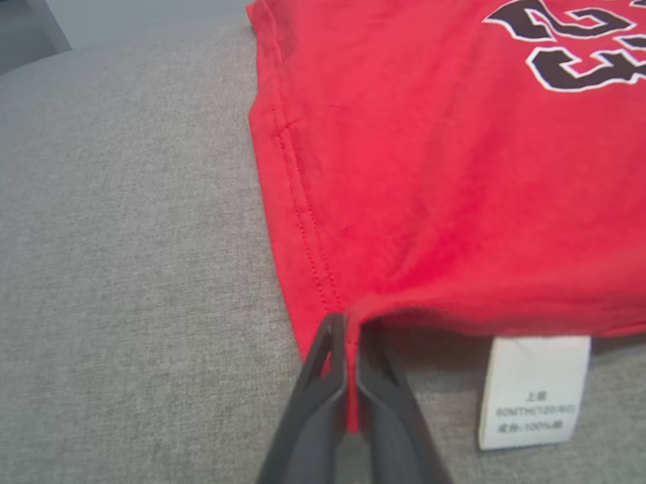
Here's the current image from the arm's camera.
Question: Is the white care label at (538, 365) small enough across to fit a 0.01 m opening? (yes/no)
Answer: No.

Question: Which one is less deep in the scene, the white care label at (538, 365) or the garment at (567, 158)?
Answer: The white care label.

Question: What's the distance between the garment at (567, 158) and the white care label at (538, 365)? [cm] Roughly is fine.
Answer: 10 cm.

